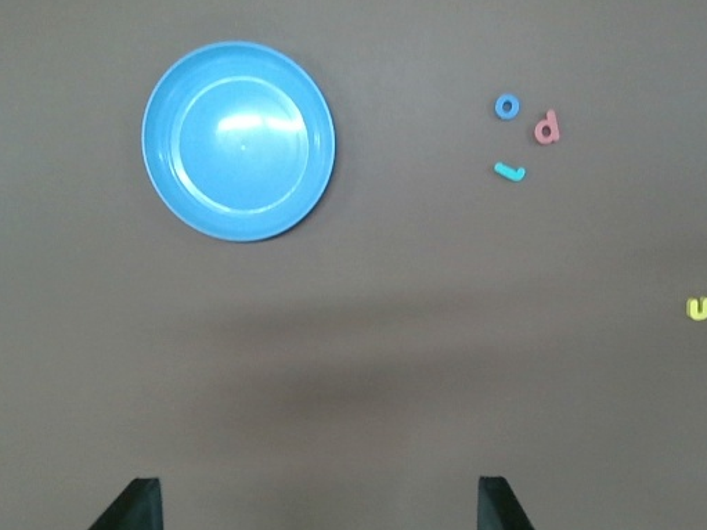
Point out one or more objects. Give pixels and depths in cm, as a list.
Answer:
- round medium-blue plate [238,139]: 57.1 cm

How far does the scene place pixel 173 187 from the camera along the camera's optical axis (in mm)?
569

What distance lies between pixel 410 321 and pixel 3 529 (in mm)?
560

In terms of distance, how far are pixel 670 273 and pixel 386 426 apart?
368mm

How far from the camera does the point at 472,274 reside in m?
0.60

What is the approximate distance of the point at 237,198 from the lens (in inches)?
22.85

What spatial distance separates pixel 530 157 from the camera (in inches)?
22.89

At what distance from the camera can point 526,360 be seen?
61.4 centimetres

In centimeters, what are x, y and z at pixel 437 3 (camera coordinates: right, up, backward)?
(8.7, 26.8, -55.7)

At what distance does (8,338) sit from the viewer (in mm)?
607

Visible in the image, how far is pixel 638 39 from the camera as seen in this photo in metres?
0.56

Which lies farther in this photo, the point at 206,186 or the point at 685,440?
the point at 685,440

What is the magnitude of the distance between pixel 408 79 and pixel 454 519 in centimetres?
51.7

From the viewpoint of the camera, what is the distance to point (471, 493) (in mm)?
639

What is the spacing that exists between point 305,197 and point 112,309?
0.25 meters

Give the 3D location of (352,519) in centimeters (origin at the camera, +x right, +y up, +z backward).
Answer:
(-0.2, -31.2, -64.3)

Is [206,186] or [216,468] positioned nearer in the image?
[206,186]
